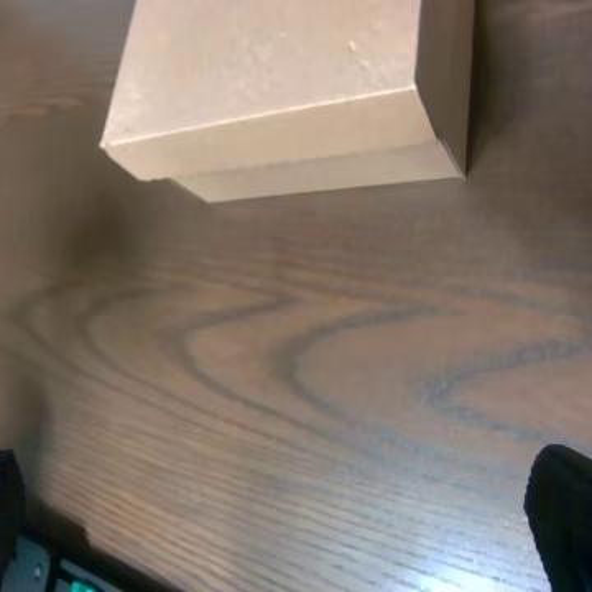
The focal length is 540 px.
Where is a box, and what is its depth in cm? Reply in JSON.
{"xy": [285, 96], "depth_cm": 25.6}
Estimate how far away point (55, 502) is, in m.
0.43
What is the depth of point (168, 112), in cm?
29.6
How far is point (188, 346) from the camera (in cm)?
38.8
